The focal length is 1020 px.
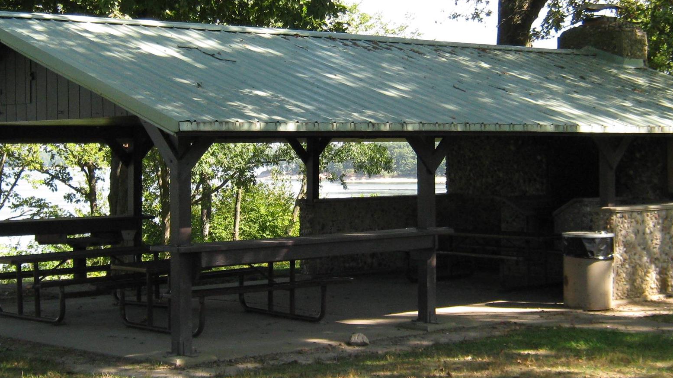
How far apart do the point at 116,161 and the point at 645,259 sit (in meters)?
9.90

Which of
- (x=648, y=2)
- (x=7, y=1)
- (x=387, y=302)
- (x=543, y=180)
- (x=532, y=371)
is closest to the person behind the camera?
(x=532, y=371)

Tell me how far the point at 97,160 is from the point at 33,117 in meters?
15.6

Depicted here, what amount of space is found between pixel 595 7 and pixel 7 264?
503 inches

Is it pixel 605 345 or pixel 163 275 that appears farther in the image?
pixel 163 275

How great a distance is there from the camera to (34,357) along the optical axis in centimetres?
843

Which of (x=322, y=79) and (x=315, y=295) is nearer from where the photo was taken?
(x=322, y=79)

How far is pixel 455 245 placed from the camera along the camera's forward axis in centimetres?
1468

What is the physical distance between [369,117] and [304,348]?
6.68 ft

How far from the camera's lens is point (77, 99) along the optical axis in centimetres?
893

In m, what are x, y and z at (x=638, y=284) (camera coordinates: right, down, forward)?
(3.42, 1.08, 11.68)

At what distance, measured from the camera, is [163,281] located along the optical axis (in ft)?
41.1

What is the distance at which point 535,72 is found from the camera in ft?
43.4

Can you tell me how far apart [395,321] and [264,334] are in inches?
59.2

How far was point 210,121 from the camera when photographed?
7.40 metres

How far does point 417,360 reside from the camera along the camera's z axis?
809 cm

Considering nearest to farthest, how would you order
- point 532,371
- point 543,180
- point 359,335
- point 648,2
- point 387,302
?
1. point 532,371
2. point 359,335
3. point 387,302
4. point 543,180
5. point 648,2

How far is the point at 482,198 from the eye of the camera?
1451 centimetres

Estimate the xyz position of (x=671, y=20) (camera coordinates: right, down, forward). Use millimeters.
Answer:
(6070, -3055, 18436)

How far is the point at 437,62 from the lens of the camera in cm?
1235

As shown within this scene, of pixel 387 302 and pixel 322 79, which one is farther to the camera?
pixel 387 302

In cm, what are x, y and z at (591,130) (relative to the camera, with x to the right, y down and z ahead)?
(259, -59, 1038)

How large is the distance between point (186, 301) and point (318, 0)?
30.8ft
